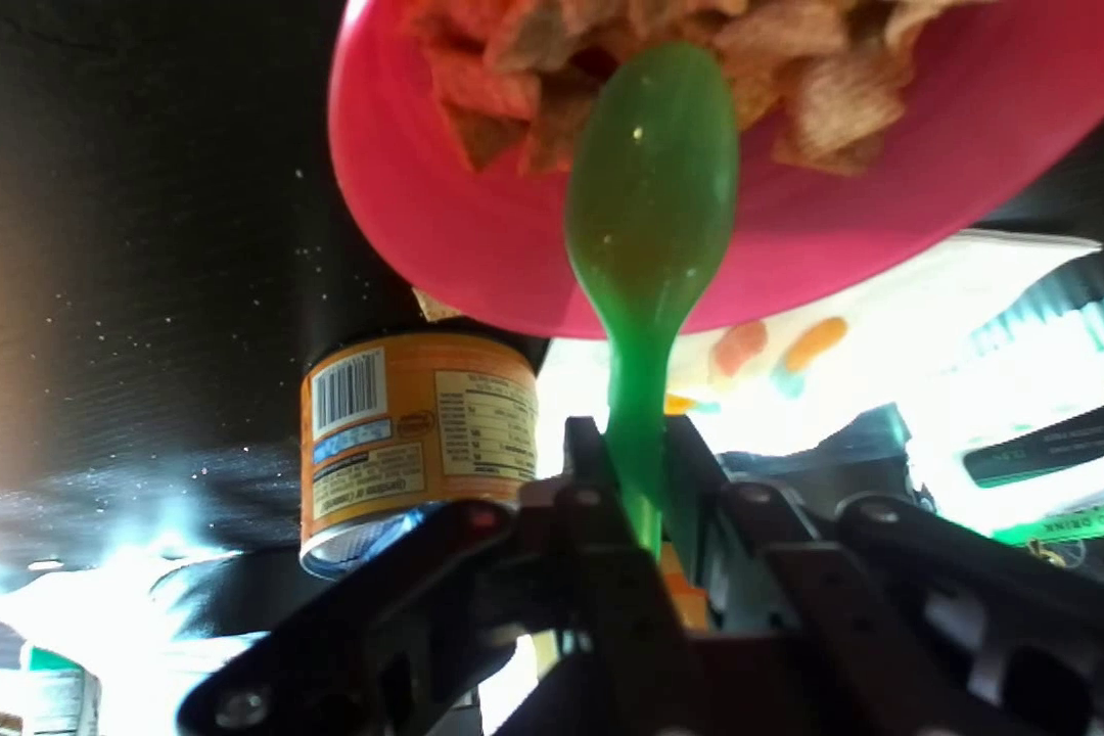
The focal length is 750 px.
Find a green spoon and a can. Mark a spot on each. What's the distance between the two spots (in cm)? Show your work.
Green spoon: pixel (652, 180), depth ≈ 13.1 cm
Can: pixel (421, 397), depth ≈ 22.9 cm
Gap in the image plane ≈ 6.5 cm
Depth gap = 22.9 − 13.1 = 9.8 cm
Total distance = √(gap in the image plane² + depth gap²) = √(6.5² + 9.8²) = 11.8 cm
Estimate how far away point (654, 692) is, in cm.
7.5
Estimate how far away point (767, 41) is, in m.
0.14
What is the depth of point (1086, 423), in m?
0.33
